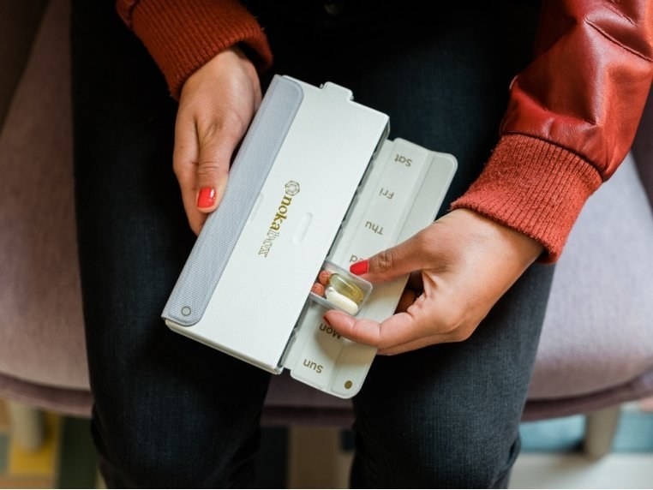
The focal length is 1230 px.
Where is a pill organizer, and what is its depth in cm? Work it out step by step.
Pixel: (306, 232)
Edge pixels: (244, 361), (365, 106)
Apparent size = √((365 − 244)² + (361 − 106)²) = 282 px
True size ≈ 18.0 cm
Depth = focal length × true size ÷ apparent size = 1230 × 18.0 ÷ 282 = 78.5 cm
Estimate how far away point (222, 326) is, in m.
0.76
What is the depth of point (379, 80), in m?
0.86
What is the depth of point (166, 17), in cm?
81.5
